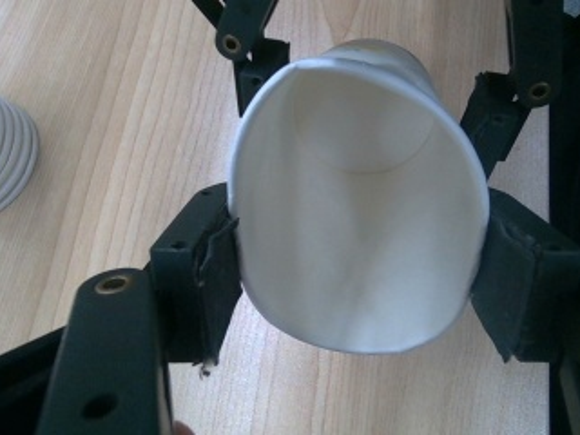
Q: Depth to the single white paper cup at (x=357, y=218), please. In cm, please. Just the number.
A: 13.0
Q: The spot at pixel (x=11, y=71) and the spot at pixel (x=269, y=377): which of them is farther from the lens?
A: spot at pixel (x=11, y=71)
Q: From the camera's point of view, is the spot at pixel (x=240, y=388) more than 10cm away? Return a boolean.
A: true
Q: between the spot at pixel (x=350, y=118) and the spot at pixel (x=265, y=109) which is further from camera
A: spot at pixel (x=350, y=118)
Q: From the camera's point of view, which is nearer: the spot at pixel (x=550, y=241) or the spot at pixel (x=223, y=153)?
A: spot at pixel (x=550, y=241)
Q: What distance is there between the spot at pixel (x=240, y=388) and the single white paper cup at (x=357, y=218) (cm)? Just the number.
A: 9.2
